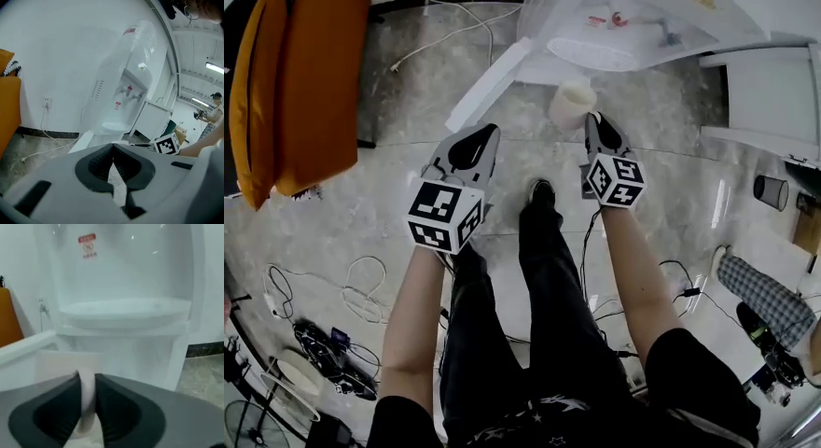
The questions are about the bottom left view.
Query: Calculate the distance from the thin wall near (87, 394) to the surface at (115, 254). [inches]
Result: ~8.6 in
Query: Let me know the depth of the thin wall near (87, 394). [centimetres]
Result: ~10.8 cm
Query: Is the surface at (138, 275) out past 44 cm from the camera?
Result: no
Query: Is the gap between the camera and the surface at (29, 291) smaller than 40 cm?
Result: no
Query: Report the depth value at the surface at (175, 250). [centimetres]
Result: ~17.3 cm
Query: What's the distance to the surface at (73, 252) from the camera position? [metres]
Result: ~0.193 m
